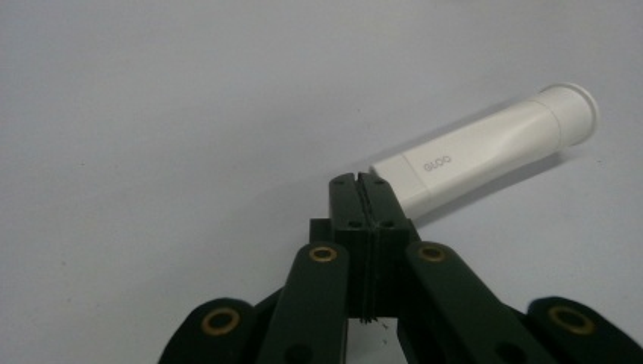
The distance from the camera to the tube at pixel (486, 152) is 117 millimeters.
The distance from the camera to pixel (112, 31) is 175 millimeters.
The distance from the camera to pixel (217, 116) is 148 millimeters.
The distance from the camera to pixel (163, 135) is 142 millimeters.
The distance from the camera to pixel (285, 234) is 121 millimeters.
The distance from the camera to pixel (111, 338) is 102 millimeters.
